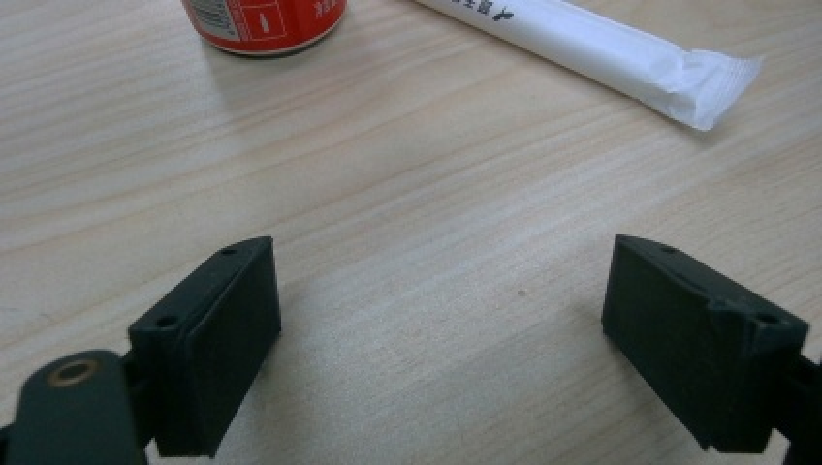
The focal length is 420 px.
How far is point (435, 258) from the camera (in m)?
0.110
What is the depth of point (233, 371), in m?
0.070
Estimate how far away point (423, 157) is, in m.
0.126
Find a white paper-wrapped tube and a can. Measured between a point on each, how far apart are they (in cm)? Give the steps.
White paper-wrapped tube: pixel (689, 84), depth: about 12.8 cm
Can: pixel (264, 28), depth: about 13.3 cm
Offset in the image plane: about 13.3 cm
Depth offset = 13.3 - 12.8 = 0.5 cm
Total distance = sqrt(offset in the image plane^2 + depth offset^2) = sqrt(13.3^2 + 0.5^2) = 13.3 cm
